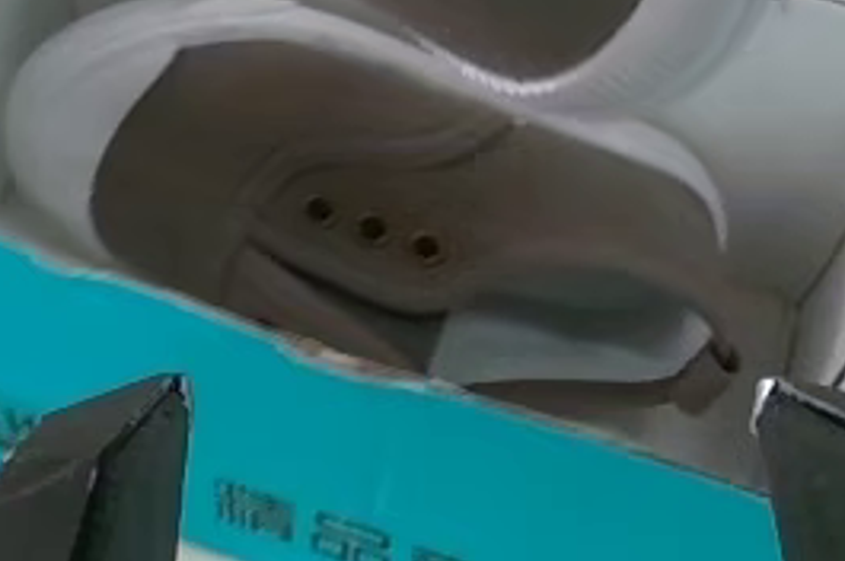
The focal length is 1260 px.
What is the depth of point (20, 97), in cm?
26.6
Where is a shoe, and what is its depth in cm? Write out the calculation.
Pixel: (269, 157)
Edge pixels: (21, 75), (720, 317)
Apparent size = √((720 - 21)² + (317 - 75)²) = 740 px
Real size ≈ 15.3 cm
Depth = focal length × real size / apparent size = 1260 × 15.3 / 740 = 26.1 cm
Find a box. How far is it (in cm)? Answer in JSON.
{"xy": [581, 556], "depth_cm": 20.1}
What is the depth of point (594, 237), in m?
0.244
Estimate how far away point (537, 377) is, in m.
0.249
